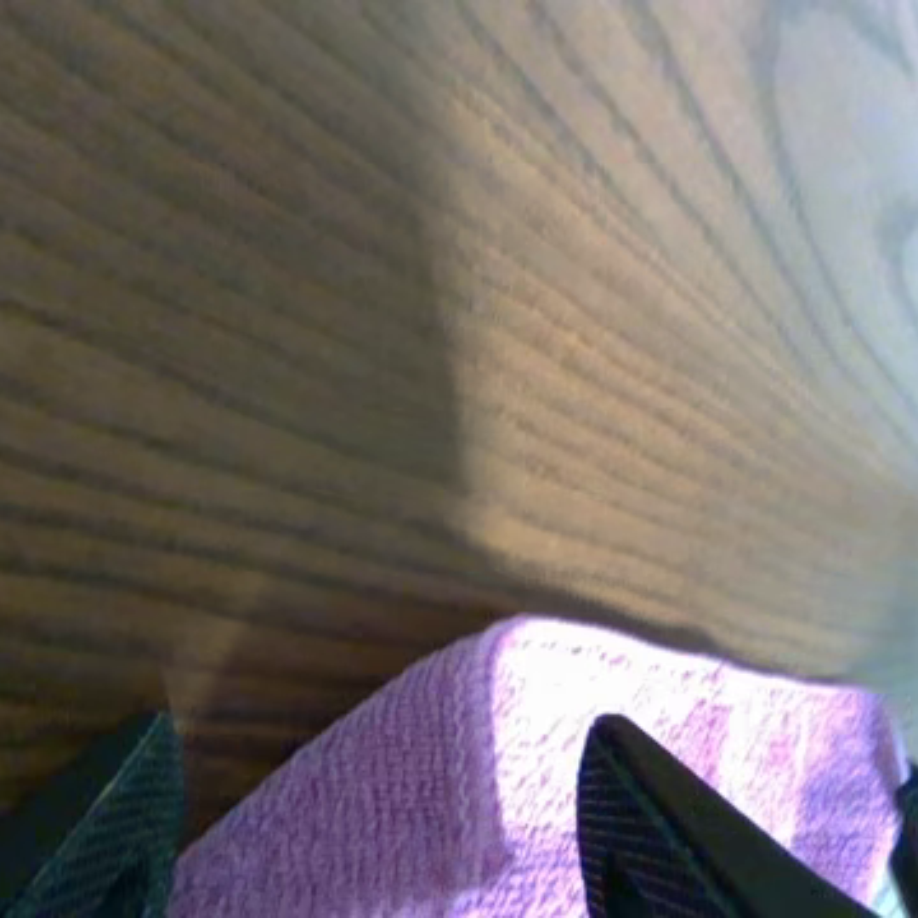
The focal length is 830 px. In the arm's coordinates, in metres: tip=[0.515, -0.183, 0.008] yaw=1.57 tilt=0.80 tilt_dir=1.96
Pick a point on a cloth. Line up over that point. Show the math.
Cloth: at (409, 819)
Going straight down, the gripper lands at: (267, 700)
Offset right in the image ~ 0.014 m
Offset up in the image ~ -0.018 m
Image right, in the arm's axes = (cos(yaw), sin(yaw)) = (cos(1.57), sin(1.57)) = (0.001, 1.000)
Image up, in the arm's axes = (-sin(yaw), cos(yaw)) = (-1.000, 0.001)
Move = offset right * image right + offset up * image up = 0.014 * (0.001, 1.000) + (-0.018) * (-1.000, 0.001) = (0.018, 0.014) m
Target = tip + move = (0.515, -0.183) + (0.018, 0.014) = (0.533, -0.169) m
Length of the move = sqrt(0.018**2 + 0.014**2) = 0.023 m
Lined up before moving (within 0.02 m)? 0.023 >= 0.02, so no
